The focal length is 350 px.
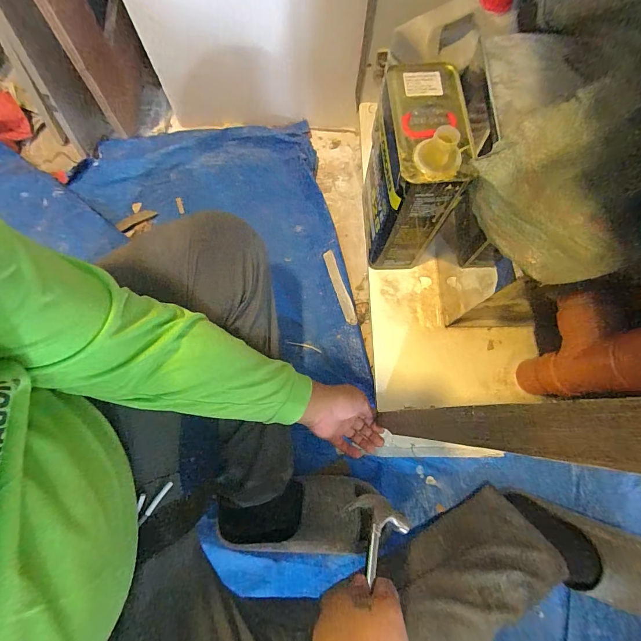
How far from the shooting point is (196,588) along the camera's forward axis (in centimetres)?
33.8

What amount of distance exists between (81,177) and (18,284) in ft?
2.352

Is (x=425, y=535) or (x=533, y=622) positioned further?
(x=533, y=622)

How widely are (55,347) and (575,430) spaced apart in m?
0.294

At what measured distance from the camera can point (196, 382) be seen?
1.129ft

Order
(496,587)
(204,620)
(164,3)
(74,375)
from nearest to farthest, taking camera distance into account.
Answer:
(74,375), (204,620), (496,587), (164,3)

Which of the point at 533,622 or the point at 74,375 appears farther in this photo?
the point at 533,622

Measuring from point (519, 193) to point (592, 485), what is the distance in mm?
610

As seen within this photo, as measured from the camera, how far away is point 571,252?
13.33 inches

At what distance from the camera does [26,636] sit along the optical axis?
0.605ft

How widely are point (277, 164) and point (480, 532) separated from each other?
787 mm

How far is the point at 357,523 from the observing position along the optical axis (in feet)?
1.746

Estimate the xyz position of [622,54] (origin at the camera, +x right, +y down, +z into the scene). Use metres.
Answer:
(0.337, -0.297, 0.387)

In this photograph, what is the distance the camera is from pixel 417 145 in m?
0.400

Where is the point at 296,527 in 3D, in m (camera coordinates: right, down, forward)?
(-0.037, 0.321, 0.540)

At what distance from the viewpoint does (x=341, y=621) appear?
292mm

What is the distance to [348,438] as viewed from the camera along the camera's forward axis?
0.559m

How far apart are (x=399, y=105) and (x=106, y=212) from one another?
65.7 centimetres

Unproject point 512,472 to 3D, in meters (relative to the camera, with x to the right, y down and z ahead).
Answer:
(0.350, 0.278, 0.635)

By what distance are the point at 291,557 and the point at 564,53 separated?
32.19 inches

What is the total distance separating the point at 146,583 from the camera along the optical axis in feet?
1.075

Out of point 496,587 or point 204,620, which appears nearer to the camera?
point 204,620

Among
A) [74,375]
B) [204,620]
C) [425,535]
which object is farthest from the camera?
[425,535]
